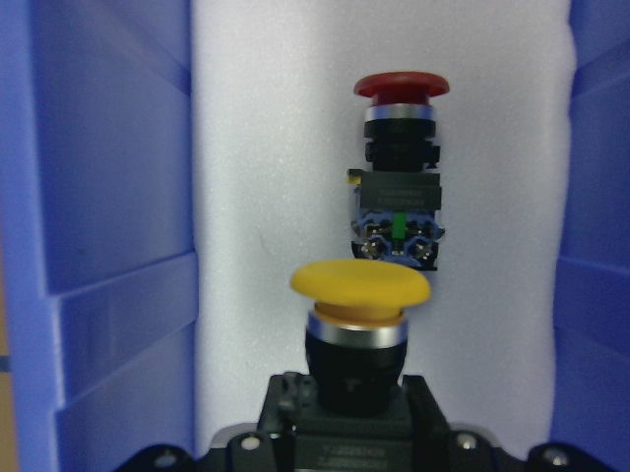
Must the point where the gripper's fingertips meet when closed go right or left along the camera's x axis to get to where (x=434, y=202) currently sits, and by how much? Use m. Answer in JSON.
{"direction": "right", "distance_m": 0.035}

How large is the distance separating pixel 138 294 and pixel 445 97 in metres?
0.160

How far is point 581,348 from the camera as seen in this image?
194 mm

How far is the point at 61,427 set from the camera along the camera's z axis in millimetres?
127

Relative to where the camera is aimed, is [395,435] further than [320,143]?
No

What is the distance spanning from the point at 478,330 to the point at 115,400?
0.164 meters

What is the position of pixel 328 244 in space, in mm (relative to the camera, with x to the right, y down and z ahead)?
(4, 4, 222)

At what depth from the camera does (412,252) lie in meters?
0.191

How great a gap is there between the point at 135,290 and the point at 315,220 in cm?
8.9

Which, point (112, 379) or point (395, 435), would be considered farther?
point (112, 379)

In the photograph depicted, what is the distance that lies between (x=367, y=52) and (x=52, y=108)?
138mm

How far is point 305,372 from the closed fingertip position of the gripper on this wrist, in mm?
71

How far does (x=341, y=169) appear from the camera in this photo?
0.718ft

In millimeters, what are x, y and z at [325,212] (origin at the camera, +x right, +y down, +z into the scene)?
(3, -11, 221)

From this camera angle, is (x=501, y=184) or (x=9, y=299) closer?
(x=9, y=299)

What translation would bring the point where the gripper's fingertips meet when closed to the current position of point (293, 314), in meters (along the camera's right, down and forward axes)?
(-0.024, -0.019, 0.065)

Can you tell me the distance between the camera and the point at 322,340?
127mm

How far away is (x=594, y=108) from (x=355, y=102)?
10.1cm

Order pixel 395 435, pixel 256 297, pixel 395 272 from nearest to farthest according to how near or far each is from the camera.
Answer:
pixel 395 435 < pixel 395 272 < pixel 256 297

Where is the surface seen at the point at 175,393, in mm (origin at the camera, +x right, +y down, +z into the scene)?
(-65, 72, 208)

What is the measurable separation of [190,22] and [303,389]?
17.7cm

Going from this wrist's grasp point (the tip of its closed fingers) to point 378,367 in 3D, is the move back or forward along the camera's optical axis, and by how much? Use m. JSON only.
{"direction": "back", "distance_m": 0.037}

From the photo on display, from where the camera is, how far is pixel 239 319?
0.747ft

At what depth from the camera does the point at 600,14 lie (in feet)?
0.613

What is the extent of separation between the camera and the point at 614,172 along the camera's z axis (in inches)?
6.92

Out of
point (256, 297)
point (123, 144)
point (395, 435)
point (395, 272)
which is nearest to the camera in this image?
point (395, 435)

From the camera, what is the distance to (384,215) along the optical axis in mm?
189
